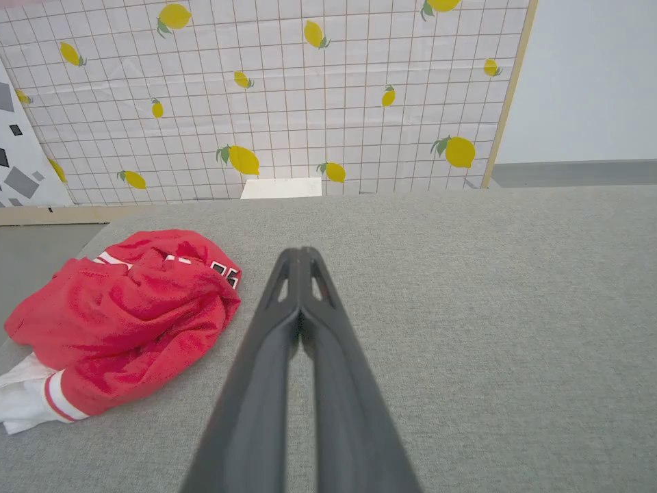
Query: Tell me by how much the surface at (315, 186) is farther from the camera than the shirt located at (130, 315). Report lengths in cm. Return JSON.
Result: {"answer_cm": 70.7}
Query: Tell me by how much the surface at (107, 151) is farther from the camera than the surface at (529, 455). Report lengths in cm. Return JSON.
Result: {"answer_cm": 66.3}
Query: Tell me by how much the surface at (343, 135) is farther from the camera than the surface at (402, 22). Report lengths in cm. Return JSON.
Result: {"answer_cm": 15.5}
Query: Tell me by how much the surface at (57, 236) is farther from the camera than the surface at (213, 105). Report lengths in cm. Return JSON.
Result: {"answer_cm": 17.8}
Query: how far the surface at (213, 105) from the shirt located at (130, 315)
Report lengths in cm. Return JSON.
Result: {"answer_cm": 73.9}
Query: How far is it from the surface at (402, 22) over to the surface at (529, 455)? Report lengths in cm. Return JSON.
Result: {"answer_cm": 81.1}
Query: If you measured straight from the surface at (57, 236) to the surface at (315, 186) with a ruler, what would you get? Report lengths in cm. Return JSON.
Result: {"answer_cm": 87.4}
